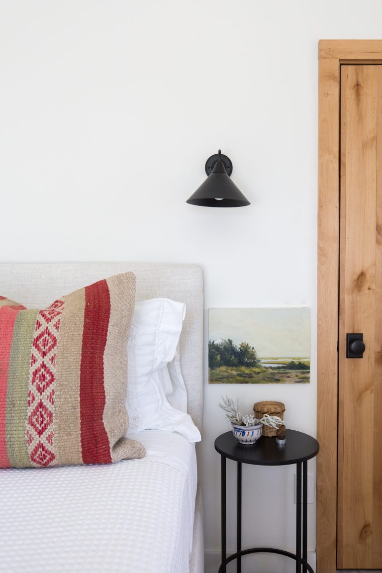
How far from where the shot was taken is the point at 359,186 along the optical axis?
1.73m

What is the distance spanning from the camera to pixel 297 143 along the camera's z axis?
1706 mm

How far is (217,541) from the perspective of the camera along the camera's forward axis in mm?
1737

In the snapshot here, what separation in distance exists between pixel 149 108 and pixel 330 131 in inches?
28.1

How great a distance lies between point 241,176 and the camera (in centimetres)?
172

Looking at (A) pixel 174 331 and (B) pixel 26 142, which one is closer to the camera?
(A) pixel 174 331

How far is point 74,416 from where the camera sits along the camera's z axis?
3.54 feet

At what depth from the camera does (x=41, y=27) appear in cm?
170

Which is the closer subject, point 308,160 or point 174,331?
point 174,331

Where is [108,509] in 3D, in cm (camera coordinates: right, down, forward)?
(-16, 44, 86)

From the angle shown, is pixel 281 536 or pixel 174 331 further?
pixel 281 536

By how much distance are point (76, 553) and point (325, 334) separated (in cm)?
126

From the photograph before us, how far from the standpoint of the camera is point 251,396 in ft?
5.70

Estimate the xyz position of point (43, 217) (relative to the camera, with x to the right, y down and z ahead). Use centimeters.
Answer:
(-60, -28, 174)

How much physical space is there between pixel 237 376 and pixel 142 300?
488mm

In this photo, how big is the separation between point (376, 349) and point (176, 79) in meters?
1.34

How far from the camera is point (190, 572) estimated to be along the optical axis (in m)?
1.18

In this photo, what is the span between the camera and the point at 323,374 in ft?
5.65

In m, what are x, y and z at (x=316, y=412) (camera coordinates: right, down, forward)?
(0.50, 0.50, 1.73)

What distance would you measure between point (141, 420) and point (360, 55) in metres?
1.58

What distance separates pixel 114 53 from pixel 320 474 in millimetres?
1851
